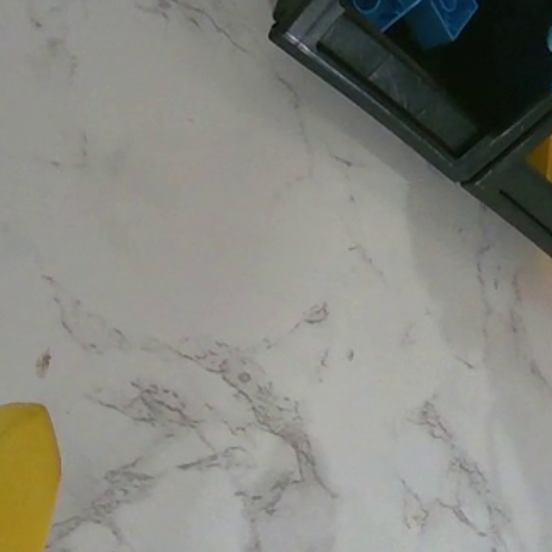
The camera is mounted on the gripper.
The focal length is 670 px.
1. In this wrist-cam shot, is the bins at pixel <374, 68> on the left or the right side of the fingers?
right
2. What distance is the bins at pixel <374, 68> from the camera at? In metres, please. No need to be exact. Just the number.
0.27
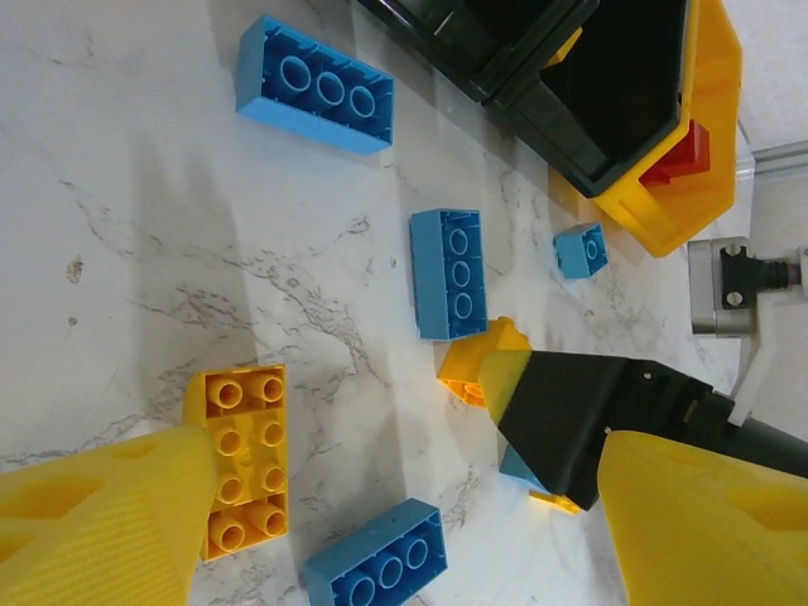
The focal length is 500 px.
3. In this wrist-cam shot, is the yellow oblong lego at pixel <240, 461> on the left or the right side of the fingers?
left
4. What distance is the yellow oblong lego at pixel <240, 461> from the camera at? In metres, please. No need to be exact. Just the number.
0.17
